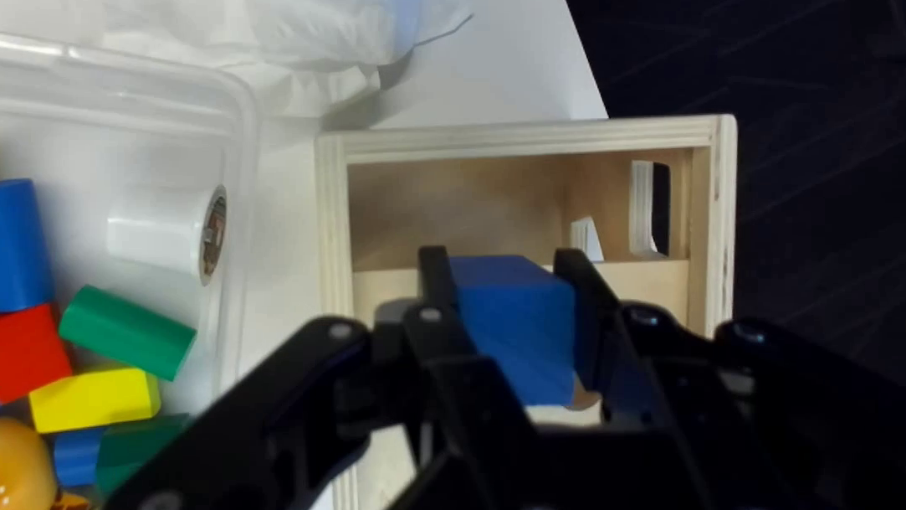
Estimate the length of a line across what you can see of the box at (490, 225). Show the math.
Actual size ≈ 13.9 cm
Edges: (320, 225), (733, 225)
Size in pixels = 733 − 320 = 413 px
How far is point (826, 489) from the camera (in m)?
0.105
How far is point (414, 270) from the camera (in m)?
0.221
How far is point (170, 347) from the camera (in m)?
0.308
